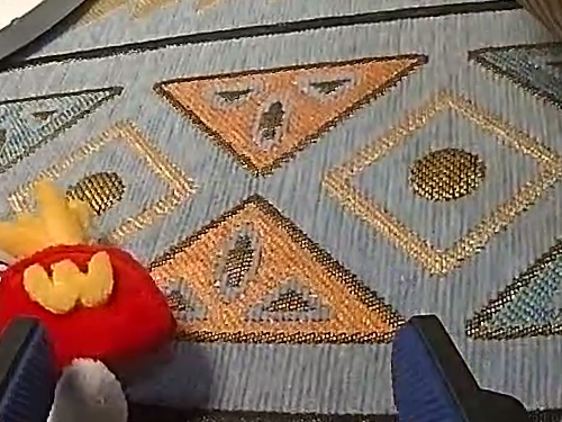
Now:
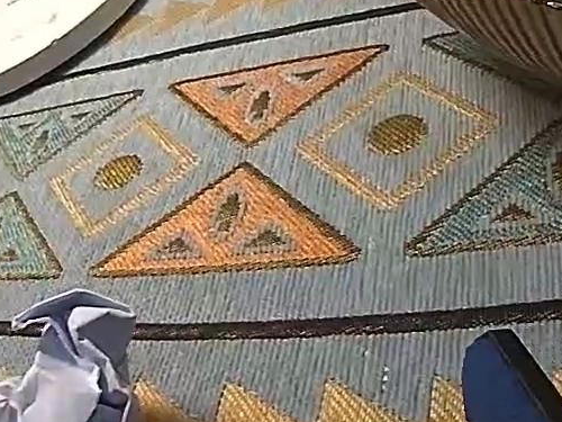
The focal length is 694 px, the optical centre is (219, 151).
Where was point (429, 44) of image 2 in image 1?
[477, 59]
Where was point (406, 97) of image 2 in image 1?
[454, 125]
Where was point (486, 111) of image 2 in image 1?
[553, 153]
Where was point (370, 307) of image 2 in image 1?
hidden
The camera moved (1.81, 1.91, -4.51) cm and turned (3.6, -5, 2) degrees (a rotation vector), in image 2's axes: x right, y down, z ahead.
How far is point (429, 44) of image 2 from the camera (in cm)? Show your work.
Match in image 1: (477, 59)
Lens distortion: too large to triangulate
Estimated depth ≈ 22.9 cm
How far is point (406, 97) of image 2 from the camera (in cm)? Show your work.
Match in image 1: (454, 125)
Lens distortion: too large to triangulate
Estimated depth ≈ 21.6 cm
